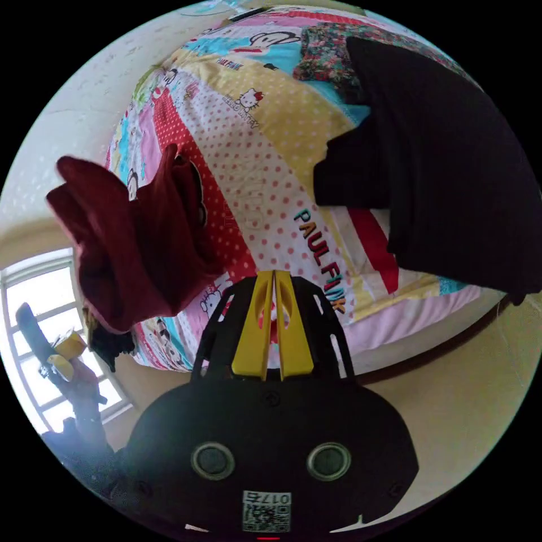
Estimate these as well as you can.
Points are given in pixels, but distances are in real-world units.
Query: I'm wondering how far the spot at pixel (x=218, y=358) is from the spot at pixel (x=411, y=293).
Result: 20.1 cm
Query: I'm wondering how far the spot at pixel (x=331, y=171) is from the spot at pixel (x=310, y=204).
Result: 4.9 cm
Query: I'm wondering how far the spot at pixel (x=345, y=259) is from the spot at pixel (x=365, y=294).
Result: 5.0 cm
